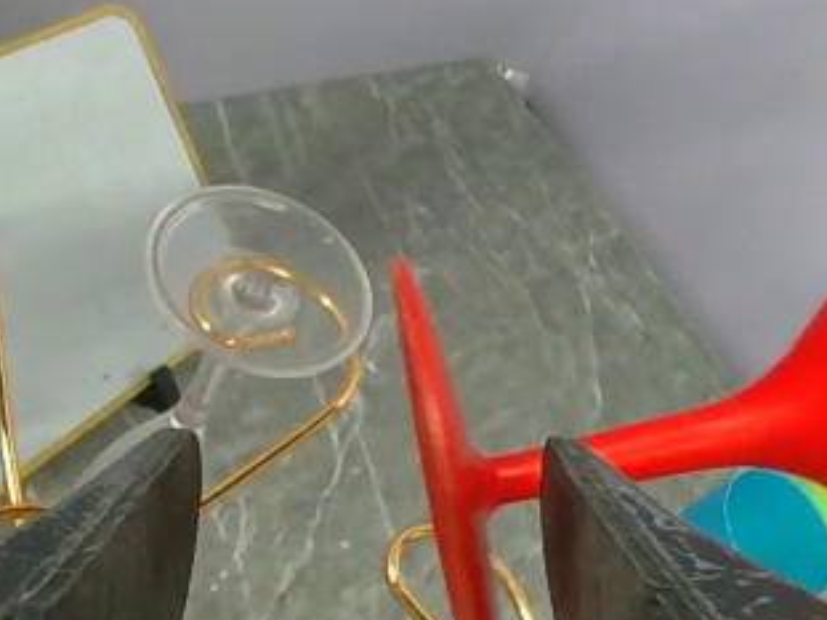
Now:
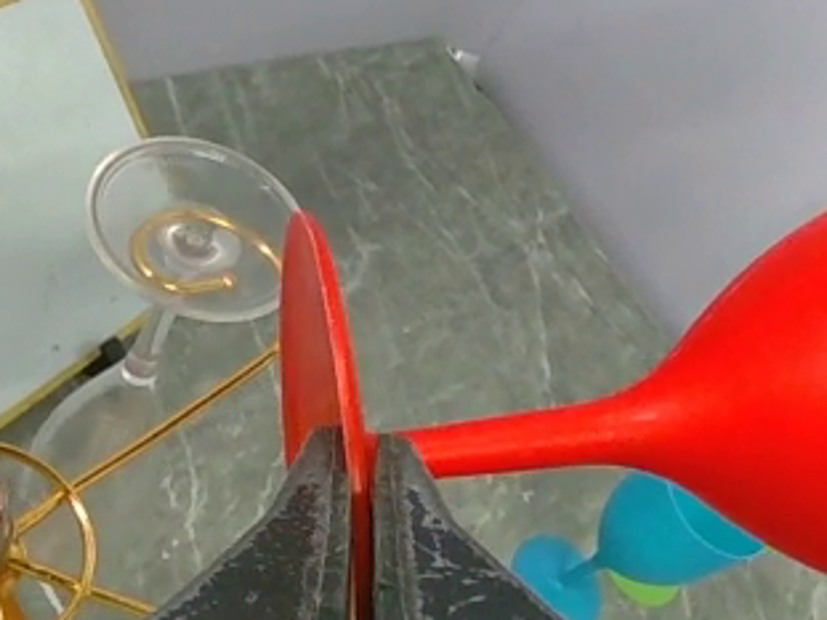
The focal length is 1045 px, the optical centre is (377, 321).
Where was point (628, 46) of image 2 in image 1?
[682, 65]
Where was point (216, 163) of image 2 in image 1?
[276, 213]
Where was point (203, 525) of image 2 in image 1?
[252, 556]
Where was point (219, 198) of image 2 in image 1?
[278, 247]
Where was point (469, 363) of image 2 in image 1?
[520, 389]
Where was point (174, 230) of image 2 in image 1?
[233, 280]
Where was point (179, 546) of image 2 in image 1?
[227, 578]
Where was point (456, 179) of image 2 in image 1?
[506, 201]
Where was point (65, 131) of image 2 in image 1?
[116, 160]
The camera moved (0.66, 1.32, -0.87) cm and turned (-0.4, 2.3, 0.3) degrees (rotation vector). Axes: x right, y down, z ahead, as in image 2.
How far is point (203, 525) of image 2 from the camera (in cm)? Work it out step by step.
In image 1: (252, 556)
Lens distortion: small
Without the rotation = (252, 556) rotated by (0.4, -2.3, -0.3) degrees = (211, 550)
Parallax in y = 550 - 525 = 25 px
Pixels from centre = 550 - 321 = 229 px
Depth = (focal length * move down - pixels from centre * move ahead) / parallax = (1045 * 1.32 - 229 * (-0.87)) / 25 = (1379.4 - (-199.23)) / 25 = 1578.63 / 25 = 63.1 cm
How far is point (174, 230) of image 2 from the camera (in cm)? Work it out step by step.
In image 1: (233, 280)
Lens distortion: small
Without the rotation = (233, 280) rotated by (0.4, -2.3, -0.3) degrees = (190, 273)
Parallax in y = 273 - 230 = 43 px
Pixels from centre = 273 - 321 = -48 px
Depth = (focal length * move down - pixels from centre * move ahead) / parallax = (1045 * 1.32 - (-48) * (-0.87)) / 43 = (1379.4 - 41.76) / 43 = 1337.64 / 43 = 31.1 cm
